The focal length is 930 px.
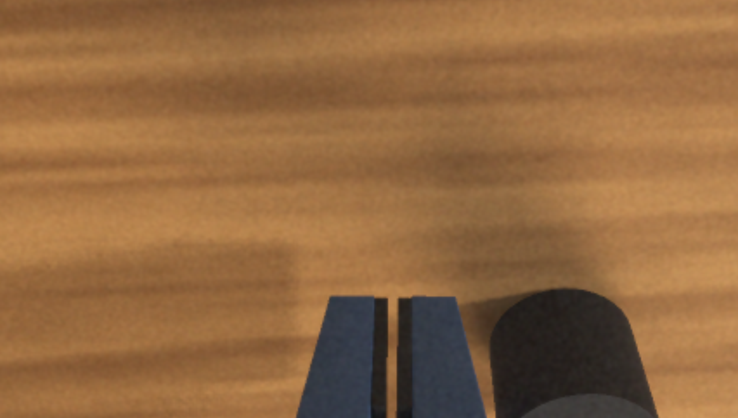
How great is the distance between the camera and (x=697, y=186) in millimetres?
110

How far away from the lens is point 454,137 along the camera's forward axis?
0.355 ft

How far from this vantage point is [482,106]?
106 mm

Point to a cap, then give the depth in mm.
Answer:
[576,398], 104 mm

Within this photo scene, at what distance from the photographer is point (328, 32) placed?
10.2 cm

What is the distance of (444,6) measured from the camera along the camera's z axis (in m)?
0.10
